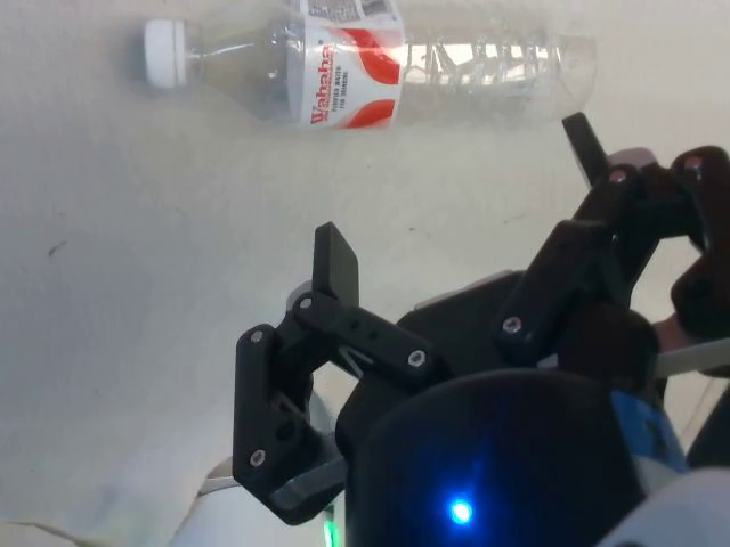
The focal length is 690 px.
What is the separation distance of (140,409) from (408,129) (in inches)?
11.46

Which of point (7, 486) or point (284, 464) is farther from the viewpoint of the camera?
point (7, 486)

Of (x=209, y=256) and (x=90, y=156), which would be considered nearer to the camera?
(x=90, y=156)

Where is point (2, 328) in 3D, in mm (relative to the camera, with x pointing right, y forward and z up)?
(-238, 457, -28)

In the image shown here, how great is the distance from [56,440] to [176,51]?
0.336 metres

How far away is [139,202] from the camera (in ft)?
1.383

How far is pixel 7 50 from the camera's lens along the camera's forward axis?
1.161 ft

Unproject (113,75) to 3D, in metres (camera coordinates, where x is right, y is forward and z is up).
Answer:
(-0.135, 0.373, 0.112)

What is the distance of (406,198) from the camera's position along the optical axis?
0.460 meters

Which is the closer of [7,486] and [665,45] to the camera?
[665,45]

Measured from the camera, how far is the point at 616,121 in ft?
1.499

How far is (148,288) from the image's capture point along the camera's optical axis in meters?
0.462

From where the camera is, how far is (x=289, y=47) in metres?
0.325

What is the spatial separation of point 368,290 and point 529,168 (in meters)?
0.140

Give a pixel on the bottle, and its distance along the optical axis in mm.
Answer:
(388, 71), 336 mm

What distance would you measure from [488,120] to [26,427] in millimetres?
396

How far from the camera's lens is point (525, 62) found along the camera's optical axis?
0.351 m

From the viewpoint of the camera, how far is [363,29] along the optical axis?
0.330 meters
